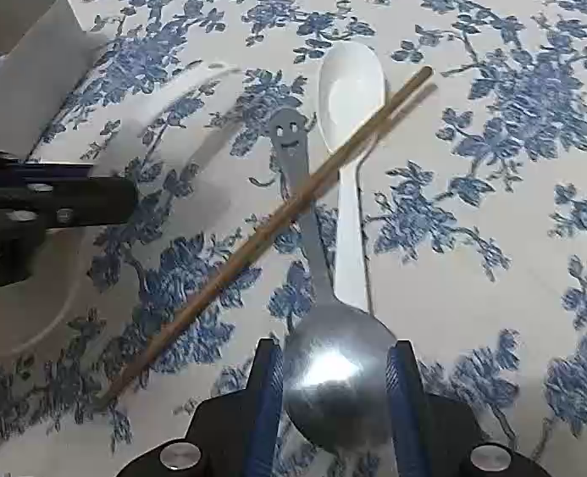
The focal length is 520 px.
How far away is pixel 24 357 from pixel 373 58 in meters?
0.210

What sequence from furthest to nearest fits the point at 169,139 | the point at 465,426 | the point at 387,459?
the point at 169,139 → the point at 387,459 → the point at 465,426

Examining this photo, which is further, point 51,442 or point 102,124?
point 102,124

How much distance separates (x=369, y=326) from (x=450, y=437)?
0.088 m

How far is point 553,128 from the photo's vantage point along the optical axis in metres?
0.219

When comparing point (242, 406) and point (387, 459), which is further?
point (387, 459)

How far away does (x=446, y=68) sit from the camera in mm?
251

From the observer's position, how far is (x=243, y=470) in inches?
3.16

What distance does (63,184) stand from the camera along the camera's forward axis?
17.1 cm

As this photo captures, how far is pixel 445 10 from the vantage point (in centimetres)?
27.8

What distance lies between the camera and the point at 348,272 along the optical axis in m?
0.192

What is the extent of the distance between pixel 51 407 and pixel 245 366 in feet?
0.276

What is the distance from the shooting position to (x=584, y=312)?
6.73 inches

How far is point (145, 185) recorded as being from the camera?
24.2cm

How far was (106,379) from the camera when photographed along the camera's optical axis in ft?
0.628

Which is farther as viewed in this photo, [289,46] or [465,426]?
[289,46]

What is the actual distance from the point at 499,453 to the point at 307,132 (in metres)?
0.188

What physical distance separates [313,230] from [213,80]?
118 millimetres

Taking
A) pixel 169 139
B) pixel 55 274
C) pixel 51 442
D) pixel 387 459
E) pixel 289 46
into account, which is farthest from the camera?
pixel 289 46

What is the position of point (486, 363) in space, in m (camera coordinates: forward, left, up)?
(0.169, -0.067, -0.044)

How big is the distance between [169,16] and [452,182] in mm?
226

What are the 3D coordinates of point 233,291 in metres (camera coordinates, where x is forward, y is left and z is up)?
(0.203, 0.024, -0.021)

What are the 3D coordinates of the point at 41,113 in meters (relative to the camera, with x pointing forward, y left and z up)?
(0.275, 0.148, 0.072)
